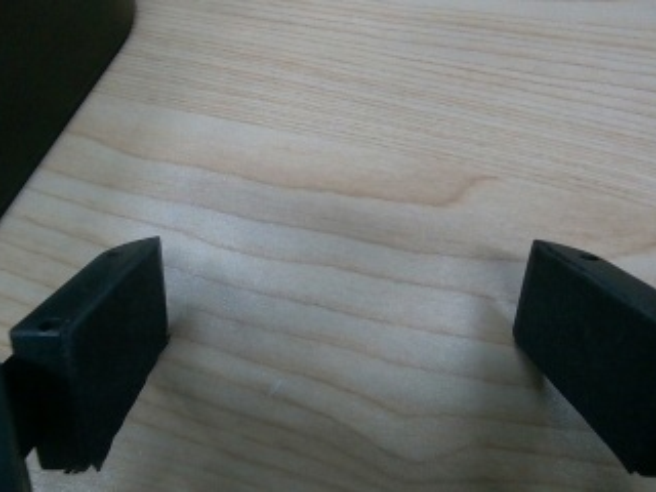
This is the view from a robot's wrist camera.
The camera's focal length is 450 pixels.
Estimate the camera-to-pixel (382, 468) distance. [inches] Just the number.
3.5
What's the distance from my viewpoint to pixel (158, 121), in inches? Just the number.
5.0
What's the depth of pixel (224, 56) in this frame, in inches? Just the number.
5.5
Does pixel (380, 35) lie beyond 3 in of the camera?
yes
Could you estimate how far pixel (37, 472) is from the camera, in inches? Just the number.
3.0
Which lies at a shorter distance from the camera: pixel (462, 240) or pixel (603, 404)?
pixel (603, 404)
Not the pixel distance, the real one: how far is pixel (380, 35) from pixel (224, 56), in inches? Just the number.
2.0
